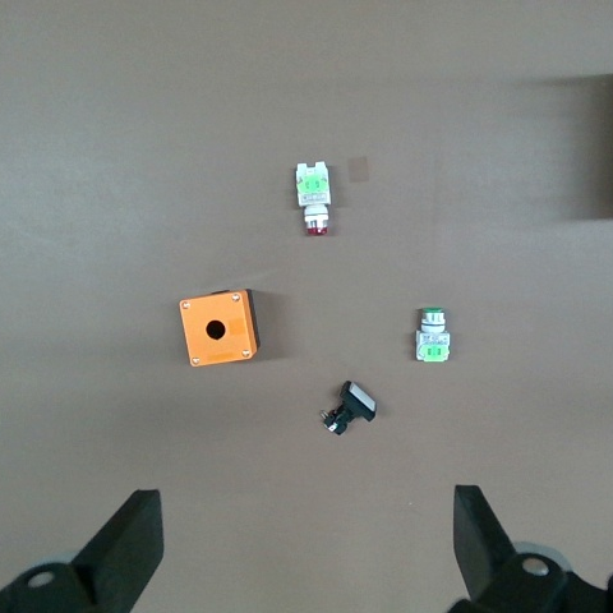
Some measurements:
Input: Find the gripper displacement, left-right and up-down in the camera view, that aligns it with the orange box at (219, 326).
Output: 13.1 cm to the left; 1.1 cm up
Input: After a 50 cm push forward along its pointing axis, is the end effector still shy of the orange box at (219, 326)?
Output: no
